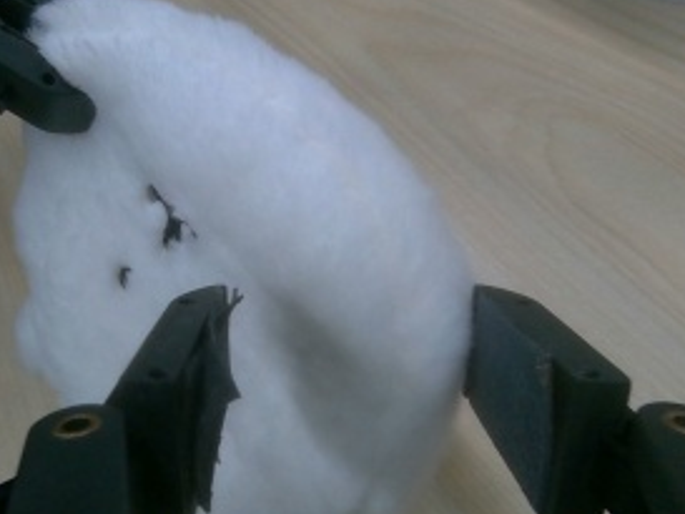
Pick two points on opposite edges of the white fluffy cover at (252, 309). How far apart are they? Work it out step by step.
Physical size: about 14.0 cm
Opposite edges: (35, 26), (402, 503)
Size in the image = sqrt((402 - 35)^2 + (503 - 26)^2) = 602 px
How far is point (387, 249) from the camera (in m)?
0.109
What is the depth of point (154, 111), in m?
0.119
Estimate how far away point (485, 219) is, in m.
0.187
